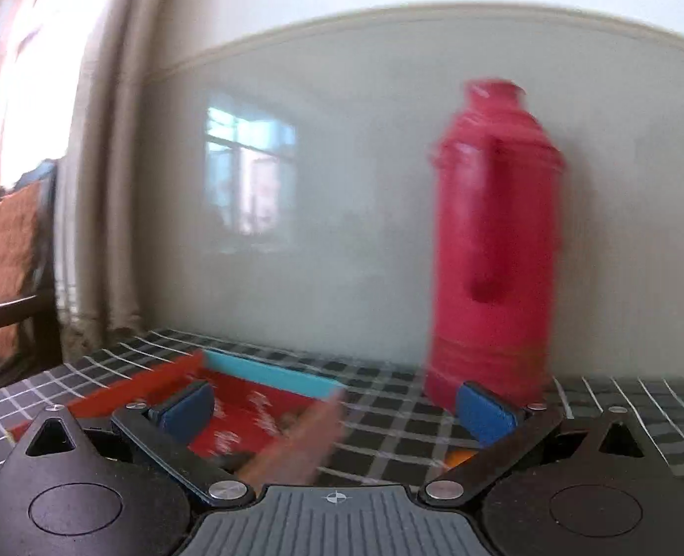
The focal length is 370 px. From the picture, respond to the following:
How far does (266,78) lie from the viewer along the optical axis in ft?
1.84

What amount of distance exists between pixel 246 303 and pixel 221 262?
0.287ft

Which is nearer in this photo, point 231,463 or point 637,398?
point 231,463

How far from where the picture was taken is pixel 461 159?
13.22 inches

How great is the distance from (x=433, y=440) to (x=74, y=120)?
2.622ft

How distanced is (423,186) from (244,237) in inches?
11.89

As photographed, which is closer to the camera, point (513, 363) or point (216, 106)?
point (513, 363)

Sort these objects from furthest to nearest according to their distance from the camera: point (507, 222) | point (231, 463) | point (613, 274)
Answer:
point (613, 274) → point (507, 222) → point (231, 463)

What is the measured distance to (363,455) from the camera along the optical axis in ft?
0.95

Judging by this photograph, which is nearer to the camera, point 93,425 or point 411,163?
point 93,425

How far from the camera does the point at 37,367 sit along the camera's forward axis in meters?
0.59

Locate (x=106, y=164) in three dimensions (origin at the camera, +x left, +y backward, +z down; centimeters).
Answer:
(44.8, -58.0, -22.1)

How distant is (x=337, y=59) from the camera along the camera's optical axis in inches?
20.32

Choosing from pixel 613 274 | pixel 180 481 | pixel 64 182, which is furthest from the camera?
pixel 64 182

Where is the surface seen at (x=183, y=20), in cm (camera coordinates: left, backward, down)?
(35.5, -63.2, -59.1)

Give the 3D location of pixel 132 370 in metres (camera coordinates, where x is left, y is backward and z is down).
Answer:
(0.284, -0.434, 0.123)

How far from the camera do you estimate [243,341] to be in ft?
2.04

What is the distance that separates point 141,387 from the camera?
28.9 centimetres

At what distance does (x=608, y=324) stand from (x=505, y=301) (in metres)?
0.23

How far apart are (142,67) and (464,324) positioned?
2.435ft

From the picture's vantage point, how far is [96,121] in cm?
54.5

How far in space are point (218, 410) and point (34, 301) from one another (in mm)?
576

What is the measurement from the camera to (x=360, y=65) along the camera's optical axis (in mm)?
505
